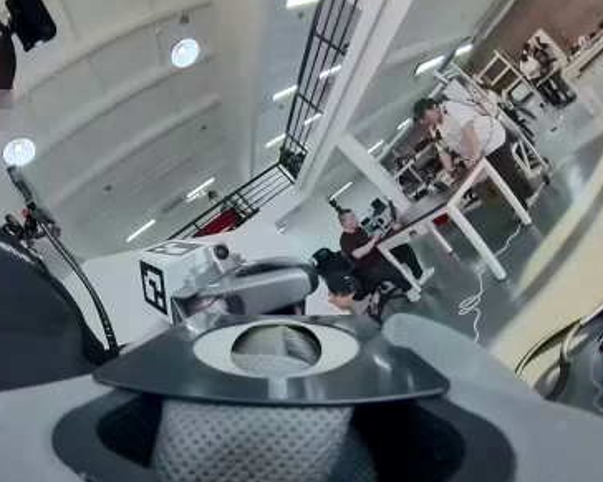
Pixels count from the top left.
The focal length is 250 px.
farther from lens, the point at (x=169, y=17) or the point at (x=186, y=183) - The point at (x=186, y=183)
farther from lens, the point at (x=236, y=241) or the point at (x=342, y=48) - The point at (x=236, y=241)
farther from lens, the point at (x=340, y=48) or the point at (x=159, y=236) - The point at (x=159, y=236)
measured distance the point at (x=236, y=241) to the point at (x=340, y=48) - 3.53 m
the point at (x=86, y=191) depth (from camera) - 4.94 m
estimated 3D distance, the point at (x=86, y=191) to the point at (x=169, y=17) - 4.44 m
